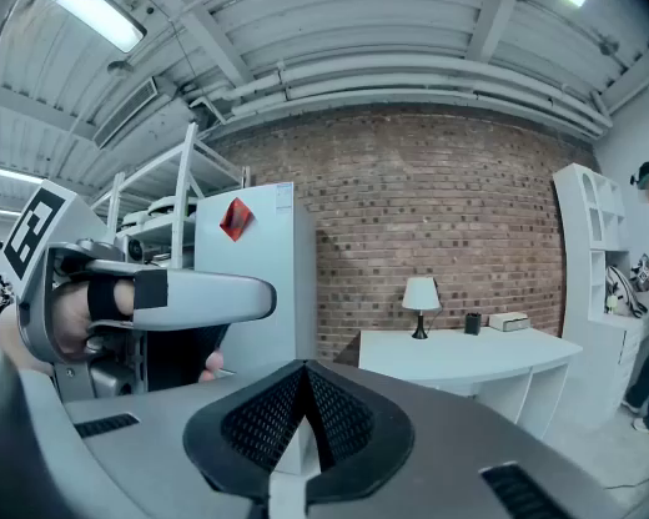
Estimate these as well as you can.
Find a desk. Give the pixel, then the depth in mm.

476,352, 739mm

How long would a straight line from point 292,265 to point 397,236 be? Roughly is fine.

830mm

